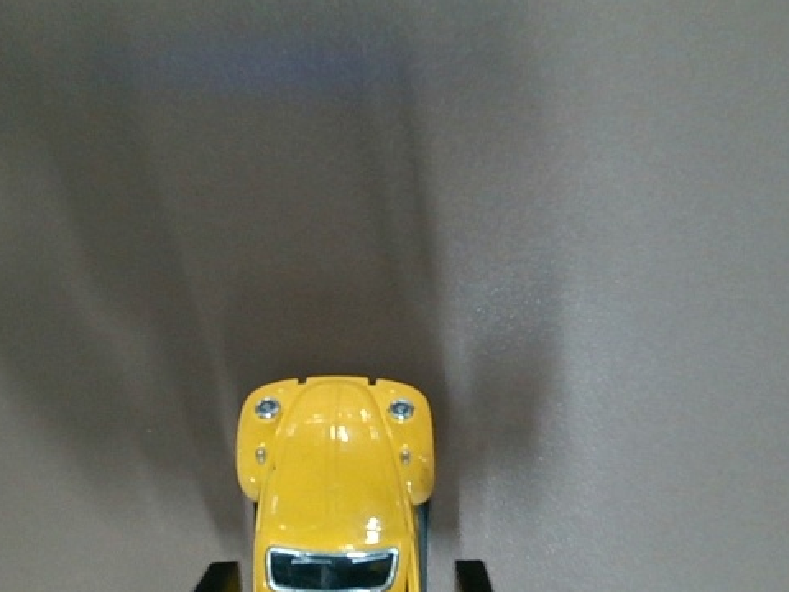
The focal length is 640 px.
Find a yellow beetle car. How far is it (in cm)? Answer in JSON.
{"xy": [336, 591], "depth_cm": 13.1}
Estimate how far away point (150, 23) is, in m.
0.137
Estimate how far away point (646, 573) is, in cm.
17.0
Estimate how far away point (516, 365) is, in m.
0.156
